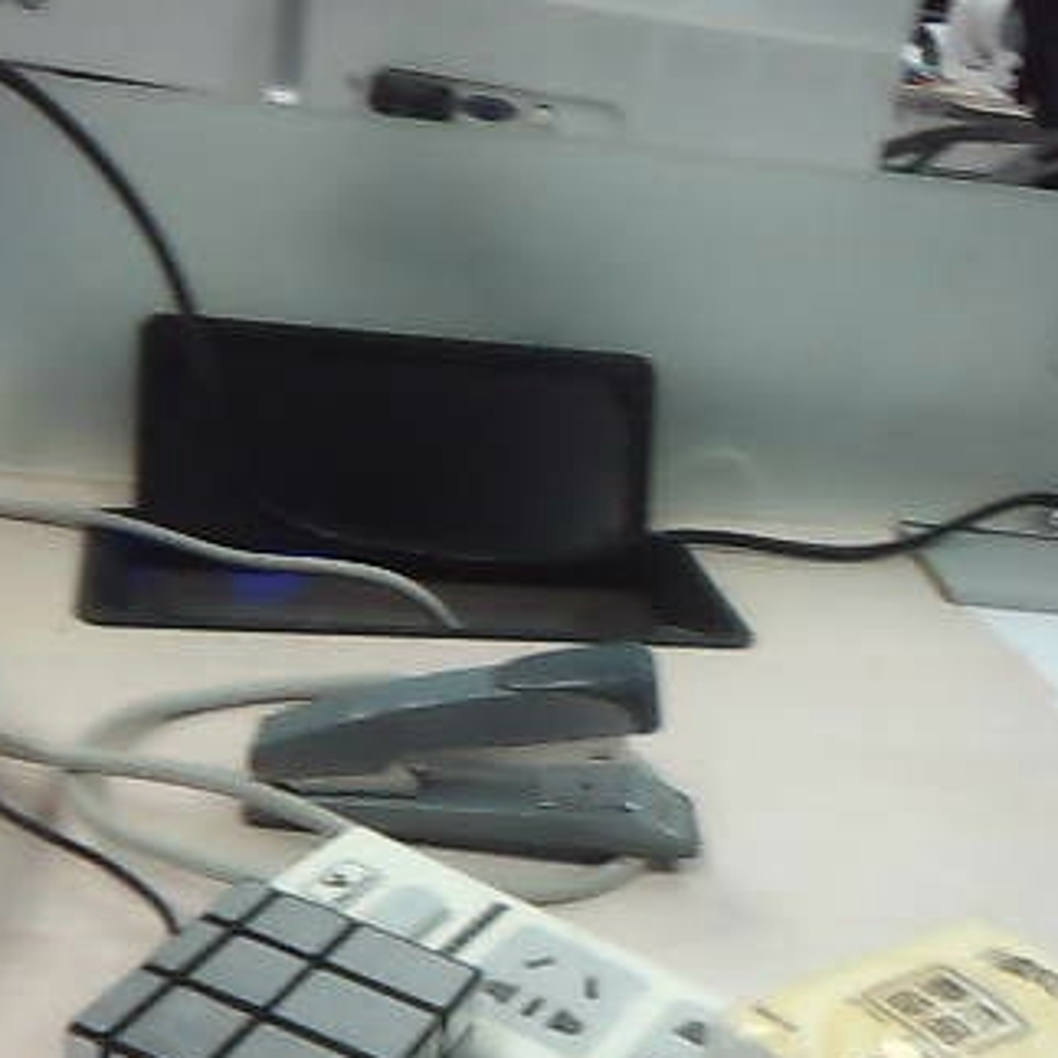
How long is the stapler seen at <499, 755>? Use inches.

4.2 in.

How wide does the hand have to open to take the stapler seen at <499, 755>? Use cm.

5.2 cm.

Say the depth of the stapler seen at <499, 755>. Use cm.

42.9 cm.

